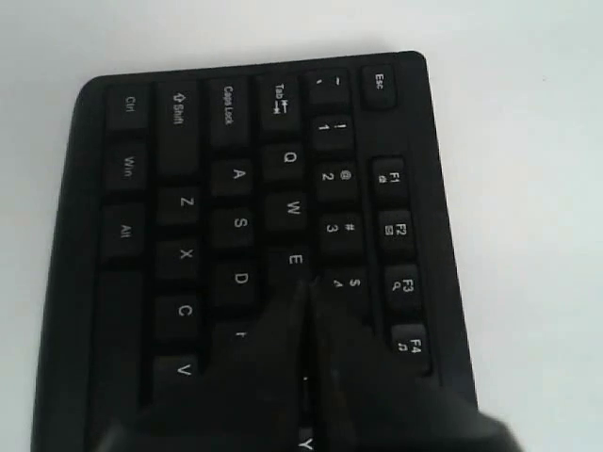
For alignment with the keyboard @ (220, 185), is a rightward move of the end effector required? Write 1 for yes and 0 for no.
Answer: 0
Let me know the depth of the keyboard. Answer in mm. Digits only.
Answer: 165
